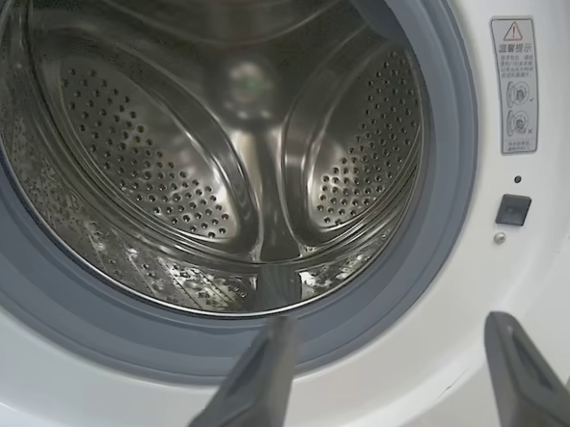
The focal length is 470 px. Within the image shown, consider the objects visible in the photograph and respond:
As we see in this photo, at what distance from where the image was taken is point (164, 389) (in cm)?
36.2

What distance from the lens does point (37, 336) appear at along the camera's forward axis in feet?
1.118

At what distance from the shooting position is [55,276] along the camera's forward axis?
351 millimetres

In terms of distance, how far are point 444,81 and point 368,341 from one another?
0.193 m

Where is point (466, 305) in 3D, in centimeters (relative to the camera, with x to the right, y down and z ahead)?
(13.4, 6.9, 33.0)

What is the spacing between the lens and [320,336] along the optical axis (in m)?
0.342

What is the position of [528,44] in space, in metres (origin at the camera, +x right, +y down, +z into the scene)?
(0.139, -0.099, 0.256)

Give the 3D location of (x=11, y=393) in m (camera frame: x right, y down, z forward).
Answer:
(-0.187, 0.126, 0.357)

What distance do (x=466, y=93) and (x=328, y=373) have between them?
22.7 cm

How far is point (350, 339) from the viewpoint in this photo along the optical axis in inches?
13.41

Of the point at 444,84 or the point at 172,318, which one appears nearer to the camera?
the point at 444,84

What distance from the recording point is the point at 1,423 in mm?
354

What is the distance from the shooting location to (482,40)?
0.844 ft

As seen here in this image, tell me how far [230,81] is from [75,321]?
0.326 meters

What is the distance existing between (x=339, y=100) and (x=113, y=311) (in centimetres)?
33.2

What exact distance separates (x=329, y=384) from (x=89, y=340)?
0.560 ft

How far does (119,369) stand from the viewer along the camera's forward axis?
13.93 inches

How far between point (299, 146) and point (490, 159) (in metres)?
0.328

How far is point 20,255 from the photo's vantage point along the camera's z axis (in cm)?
33.4
